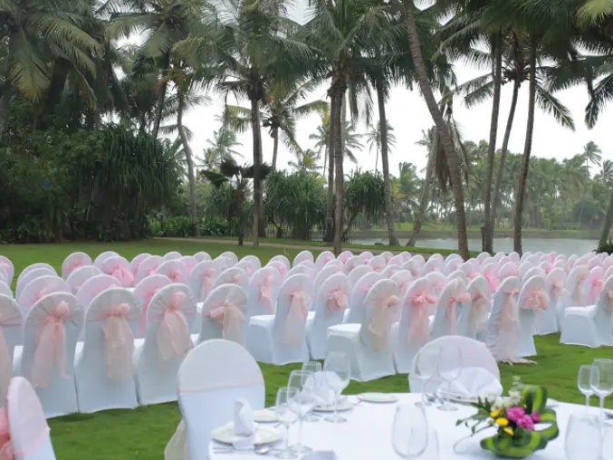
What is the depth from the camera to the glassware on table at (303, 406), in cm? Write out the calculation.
Opposite edges: (299, 369), (306, 451)
True size across the line of sight ≈ 30.2 cm
Size in pixels = √((306 − 299)² + (451 − 369)²) = 82 px
Focal length ≈ 740 px
Depth = focal length × true size / size in pixels = 740 × 30.2 / 82 = 272.5 cm
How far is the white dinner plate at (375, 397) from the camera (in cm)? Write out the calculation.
Opposite edges: (357, 397), (397, 399)
True size across the line of sight ≈ 18.7 cm
Size in pixels = √((397 − 357)² + (399 − 397)²) = 40 px
Depth = focal length × true size / size in pixels = 740 × 18.7 / 40 = 345.9 cm
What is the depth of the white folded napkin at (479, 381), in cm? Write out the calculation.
Opposite edges: (450, 390), (503, 388)
True size across the line of sight ≈ 24.6 cm
Size in pixels = √((503 − 450)² + (390 − 388)²) = 53 px
Depth = focal length × true size / size in pixels = 740 × 24.6 / 53 = 343.5 cm
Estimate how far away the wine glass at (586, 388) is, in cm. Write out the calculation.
Opposite edges: (585, 364), (587, 407)
True size across the line of sight ≈ 16.4 cm
Size in pixels = √((587 − 585)² + (407 − 364)²) = 43 px
Depth = focal length × true size / size in pixels = 740 × 16.4 / 43 = 282.2 cm
